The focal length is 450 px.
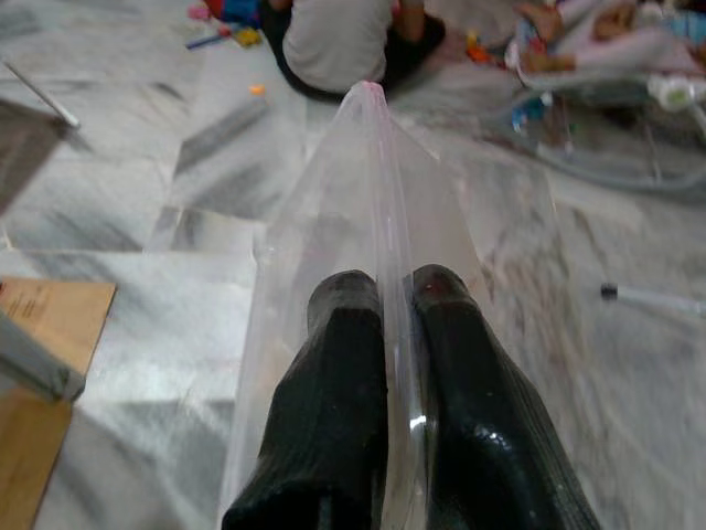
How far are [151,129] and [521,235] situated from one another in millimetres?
984

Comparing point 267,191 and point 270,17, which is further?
point 270,17

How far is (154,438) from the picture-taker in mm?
767

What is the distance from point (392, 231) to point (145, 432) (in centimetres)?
82.7

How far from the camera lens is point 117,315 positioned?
0.872 meters

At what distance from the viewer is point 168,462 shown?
752mm

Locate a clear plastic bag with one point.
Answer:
(374, 198)

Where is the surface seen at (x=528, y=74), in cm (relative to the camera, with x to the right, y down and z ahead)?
(44.8, -47.5, 112.8)

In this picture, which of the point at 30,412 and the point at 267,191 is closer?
the point at 30,412

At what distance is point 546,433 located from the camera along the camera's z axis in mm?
62

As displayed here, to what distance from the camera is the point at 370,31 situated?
1.114m

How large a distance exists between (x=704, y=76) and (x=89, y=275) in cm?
145.5

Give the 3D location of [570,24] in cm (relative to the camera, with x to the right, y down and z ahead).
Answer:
(61.5, -66.8, 124.9)

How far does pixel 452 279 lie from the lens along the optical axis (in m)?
0.088

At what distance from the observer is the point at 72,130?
1118mm

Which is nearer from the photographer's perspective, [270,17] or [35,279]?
[35,279]

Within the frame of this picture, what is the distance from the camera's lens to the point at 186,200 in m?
1.039

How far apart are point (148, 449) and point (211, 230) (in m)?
0.463
